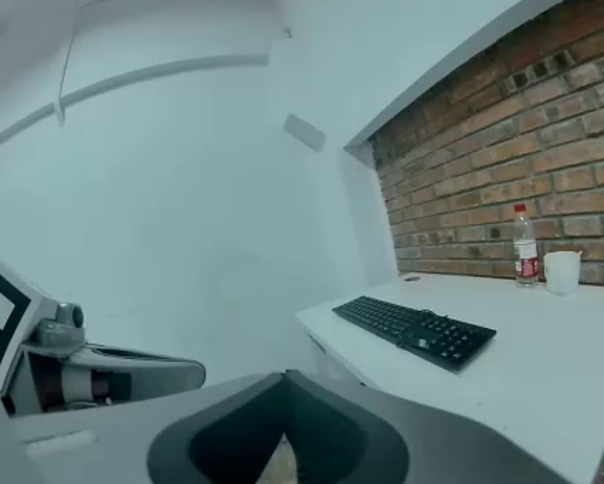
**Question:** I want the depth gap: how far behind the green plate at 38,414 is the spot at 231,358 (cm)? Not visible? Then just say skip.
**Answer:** skip

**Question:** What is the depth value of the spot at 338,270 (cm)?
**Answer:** The depth is 108.7 cm.

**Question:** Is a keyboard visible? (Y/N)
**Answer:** Y

